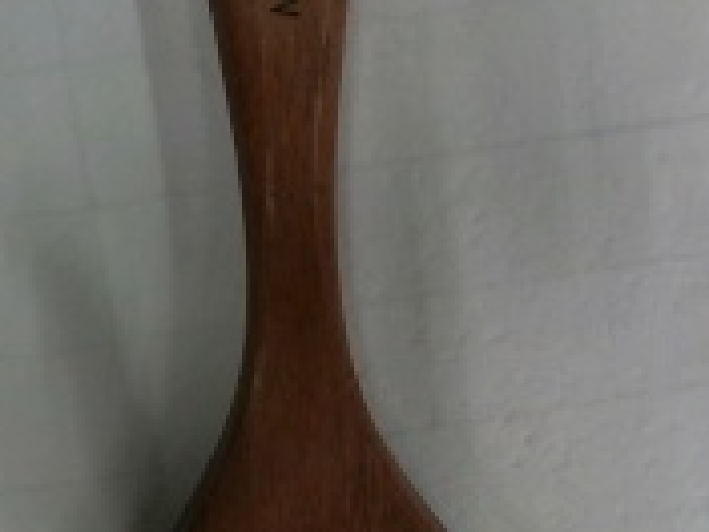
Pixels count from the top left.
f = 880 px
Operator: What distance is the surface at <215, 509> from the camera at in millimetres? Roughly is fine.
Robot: Approximately 114 mm.
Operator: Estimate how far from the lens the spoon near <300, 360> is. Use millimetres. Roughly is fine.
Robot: Approximately 113 mm.
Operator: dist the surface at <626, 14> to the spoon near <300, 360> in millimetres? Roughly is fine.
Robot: Approximately 65 mm.
